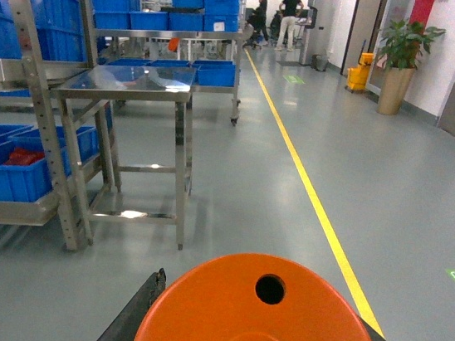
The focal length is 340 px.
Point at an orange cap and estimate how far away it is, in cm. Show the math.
Pixel: (256, 332)
Edge pixels: (139, 325), (364, 325)
Size in the image = 364 - 139 = 225 px
Real size ~ 4.6 cm
Distance from the camera = focal length * real size / size in the image = 340 * 4.6 / 225 = 7.0 cm
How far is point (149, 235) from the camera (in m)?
1.814
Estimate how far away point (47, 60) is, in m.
1.524
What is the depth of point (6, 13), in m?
1.262
